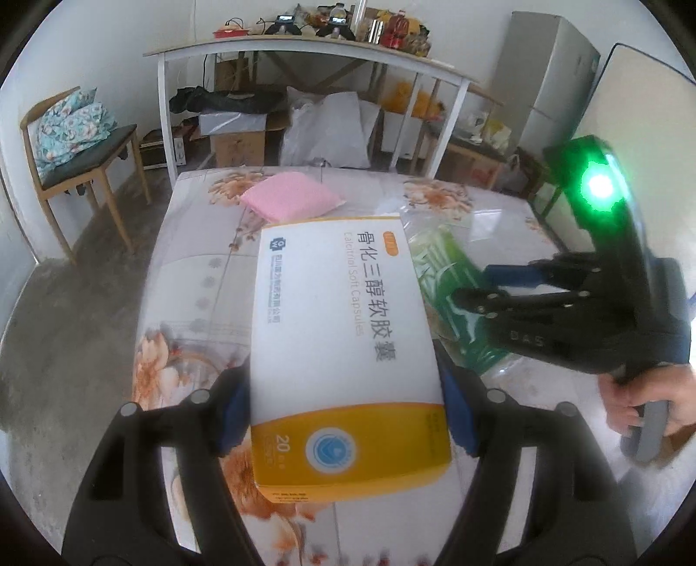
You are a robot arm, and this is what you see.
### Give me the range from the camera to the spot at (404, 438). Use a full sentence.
The z-distance from the camera to the spot at (404, 438) is 8.5 centimeters.

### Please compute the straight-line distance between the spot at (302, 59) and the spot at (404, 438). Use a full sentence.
The spot at (404, 438) lies at a distance from the spot at (302, 59) of about 215.1 centimeters.

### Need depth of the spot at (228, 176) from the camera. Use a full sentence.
The camera is separated from the spot at (228, 176) by 38.5 centimeters.

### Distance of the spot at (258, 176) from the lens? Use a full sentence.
The depth at the spot at (258, 176) is 39.0 centimeters.

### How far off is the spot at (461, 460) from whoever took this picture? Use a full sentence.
Along the camera's viewing axis, the spot at (461, 460) is 17.9 centimeters out.

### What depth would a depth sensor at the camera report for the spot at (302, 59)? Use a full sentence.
The estimated depth of the spot at (302, 59) from the camera is 143.5 centimeters.

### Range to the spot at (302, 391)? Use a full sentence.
Looking through the camera, the spot at (302, 391) is about 9.4 centimeters away.

